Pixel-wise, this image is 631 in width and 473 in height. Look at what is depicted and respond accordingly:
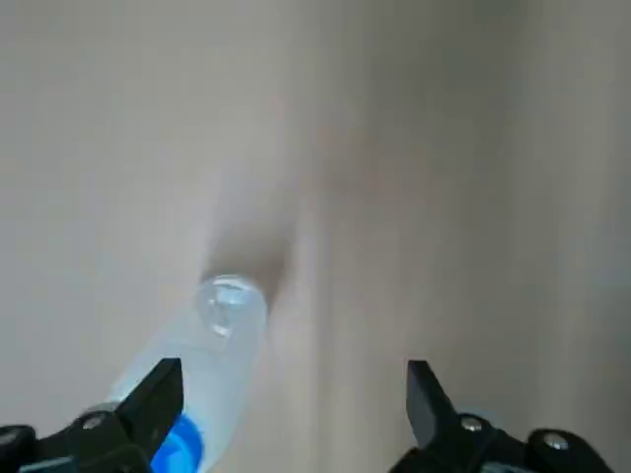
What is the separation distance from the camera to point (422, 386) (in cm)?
11.8

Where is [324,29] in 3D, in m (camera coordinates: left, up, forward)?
(-0.008, 0.221, 0.394)

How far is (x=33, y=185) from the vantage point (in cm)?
41.9

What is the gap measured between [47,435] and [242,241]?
0.35 metres

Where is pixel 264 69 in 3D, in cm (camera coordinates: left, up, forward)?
(5.5, 18.2, 40.1)

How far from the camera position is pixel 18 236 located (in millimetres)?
429

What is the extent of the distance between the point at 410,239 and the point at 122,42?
37.4 centimetres

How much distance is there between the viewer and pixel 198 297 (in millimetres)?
429

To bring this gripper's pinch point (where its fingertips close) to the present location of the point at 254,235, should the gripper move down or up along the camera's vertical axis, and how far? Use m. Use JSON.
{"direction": "up", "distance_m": 0.059}

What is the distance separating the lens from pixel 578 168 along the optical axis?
0.43 meters

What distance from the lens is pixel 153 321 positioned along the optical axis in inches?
17.79

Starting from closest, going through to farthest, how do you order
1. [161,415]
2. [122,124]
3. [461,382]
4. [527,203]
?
[161,415] → [122,124] → [527,203] → [461,382]

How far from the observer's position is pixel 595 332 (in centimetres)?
47.0

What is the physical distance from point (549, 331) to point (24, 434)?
52.3 centimetres

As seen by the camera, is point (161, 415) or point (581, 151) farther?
point (581, 151)

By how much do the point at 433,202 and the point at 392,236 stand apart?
5.9 centimetres

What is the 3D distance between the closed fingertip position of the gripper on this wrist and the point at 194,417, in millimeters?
120

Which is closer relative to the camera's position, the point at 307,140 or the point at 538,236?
the point at 307,140

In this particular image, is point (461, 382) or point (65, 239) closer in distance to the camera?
point (65, 239)

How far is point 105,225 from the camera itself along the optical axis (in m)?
0.43

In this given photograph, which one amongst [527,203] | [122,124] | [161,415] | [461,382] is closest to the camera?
[161,415]

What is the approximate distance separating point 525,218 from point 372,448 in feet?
1.13

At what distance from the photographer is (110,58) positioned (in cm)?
39.5

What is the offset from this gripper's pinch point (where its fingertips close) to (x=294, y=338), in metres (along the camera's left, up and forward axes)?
(0.019, -0.066, 0.305)

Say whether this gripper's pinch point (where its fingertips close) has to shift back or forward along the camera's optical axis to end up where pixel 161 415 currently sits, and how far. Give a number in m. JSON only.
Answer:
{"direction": "back", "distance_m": 0.033}

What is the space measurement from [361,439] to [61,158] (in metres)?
0.49

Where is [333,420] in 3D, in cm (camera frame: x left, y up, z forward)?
(-2.1, -22.7, 48.4)
